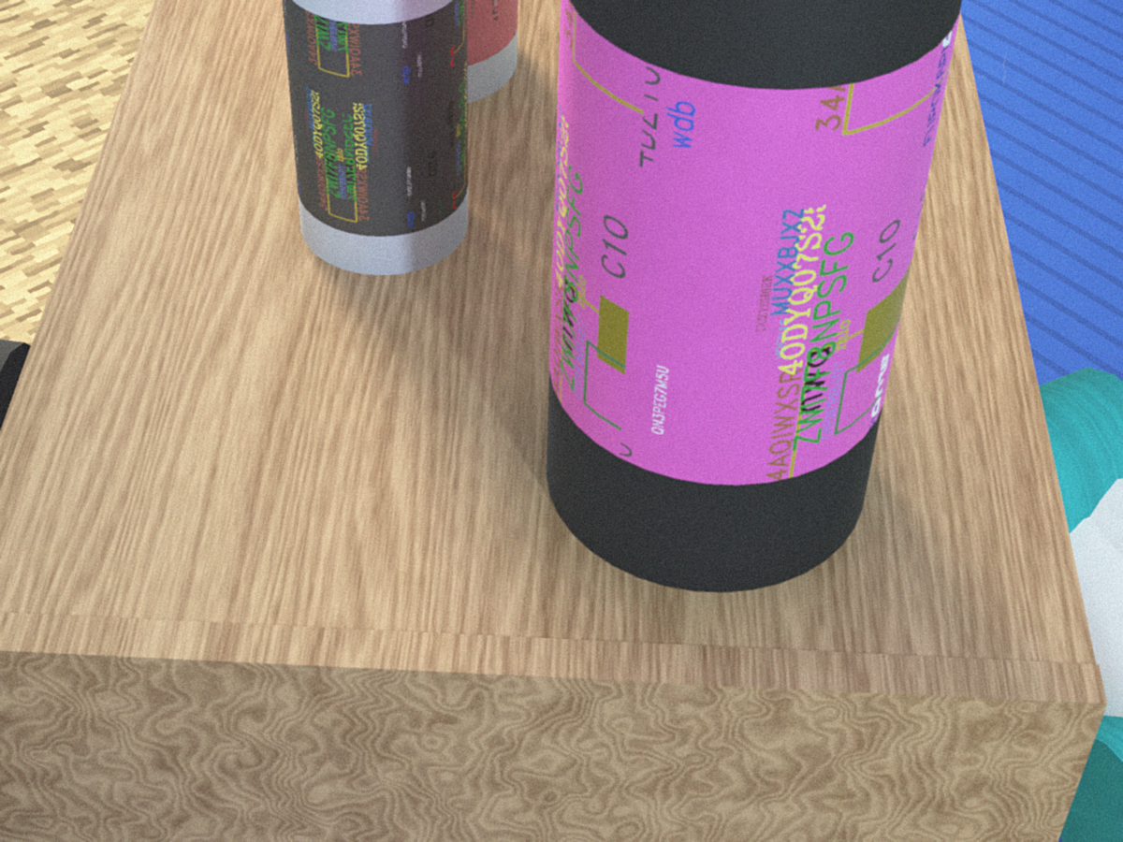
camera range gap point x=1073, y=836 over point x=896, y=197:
36cm.
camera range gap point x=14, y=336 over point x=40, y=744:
185cm.
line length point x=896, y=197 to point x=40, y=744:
26cm.
